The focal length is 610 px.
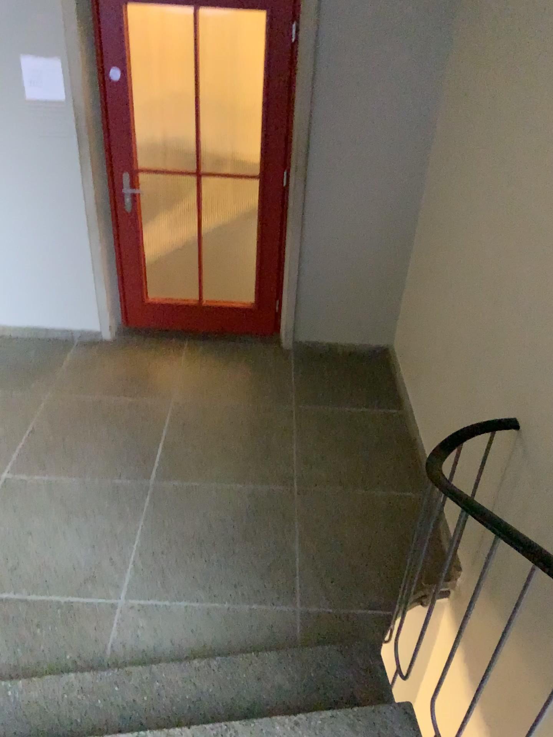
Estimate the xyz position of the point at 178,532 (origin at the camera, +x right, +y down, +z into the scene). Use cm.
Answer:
(-45, 79, 282)

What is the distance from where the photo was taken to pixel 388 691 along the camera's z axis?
2105mm

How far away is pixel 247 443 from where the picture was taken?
133 inches

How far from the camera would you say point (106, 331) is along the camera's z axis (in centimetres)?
413

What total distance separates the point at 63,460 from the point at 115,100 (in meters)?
2.03

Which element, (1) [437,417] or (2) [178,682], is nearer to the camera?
(2) [178,682]

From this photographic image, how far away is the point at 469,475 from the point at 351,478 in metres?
0.91

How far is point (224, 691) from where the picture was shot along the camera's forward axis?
2.07 metres

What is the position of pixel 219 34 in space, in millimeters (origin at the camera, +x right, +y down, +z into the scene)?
(-306, -1770, 3328)

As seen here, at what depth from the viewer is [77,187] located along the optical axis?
11.8 ft

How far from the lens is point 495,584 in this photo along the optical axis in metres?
2.28

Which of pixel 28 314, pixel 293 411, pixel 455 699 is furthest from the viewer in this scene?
pixel 28 314

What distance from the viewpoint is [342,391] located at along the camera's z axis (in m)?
3.83

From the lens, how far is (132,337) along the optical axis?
4.21m

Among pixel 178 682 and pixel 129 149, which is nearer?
pixel 178 682

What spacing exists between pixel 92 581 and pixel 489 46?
2797mm

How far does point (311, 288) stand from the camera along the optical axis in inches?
156

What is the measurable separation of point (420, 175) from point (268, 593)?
7.99 feet

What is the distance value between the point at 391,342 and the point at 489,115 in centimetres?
186

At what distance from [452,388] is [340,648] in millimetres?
1263

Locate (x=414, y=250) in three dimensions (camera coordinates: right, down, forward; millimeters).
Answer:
(849, -671, 3736)

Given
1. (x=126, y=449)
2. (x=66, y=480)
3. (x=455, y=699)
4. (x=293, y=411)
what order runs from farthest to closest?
(x=293, y=411)
(x=126, y=449)
(x=66, y=480)
(x=455, y=699)

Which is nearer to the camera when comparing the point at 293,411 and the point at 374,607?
the point at 374,607
